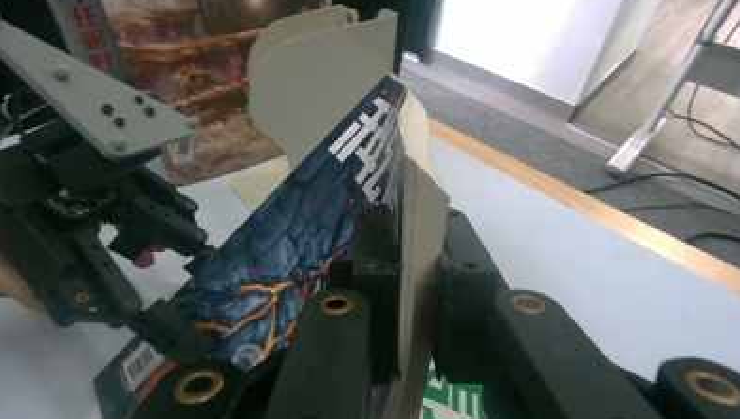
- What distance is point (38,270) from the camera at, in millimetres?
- 195 mm.
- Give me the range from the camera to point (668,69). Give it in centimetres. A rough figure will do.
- Its depth is about 213 cm.
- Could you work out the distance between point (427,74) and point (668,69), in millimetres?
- About 1289 mm apart.
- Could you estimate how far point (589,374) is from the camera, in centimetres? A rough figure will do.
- That's 6 cm.
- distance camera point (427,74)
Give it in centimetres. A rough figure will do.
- About 196 cm.
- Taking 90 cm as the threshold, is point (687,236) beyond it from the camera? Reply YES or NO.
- YES
